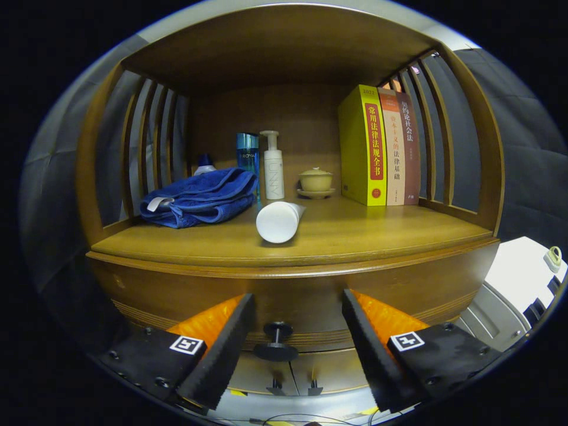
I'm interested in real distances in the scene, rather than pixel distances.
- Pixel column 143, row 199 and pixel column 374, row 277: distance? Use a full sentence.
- The Euclidean distance from pixel column 143, row 199 to pixel column 374, row 277 measures 0.372 metres.
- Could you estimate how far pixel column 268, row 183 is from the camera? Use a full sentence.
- Pixel column 268, row 183 sits 0.480 metres from the camera.
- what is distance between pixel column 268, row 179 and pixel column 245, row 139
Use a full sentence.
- From pixel column 268, row 179 to pixel column 245, row 139 it is 0.128 metres.
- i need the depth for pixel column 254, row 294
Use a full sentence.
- Pixel column 254, row 294 has a depth from the camera of 0.151 metres.
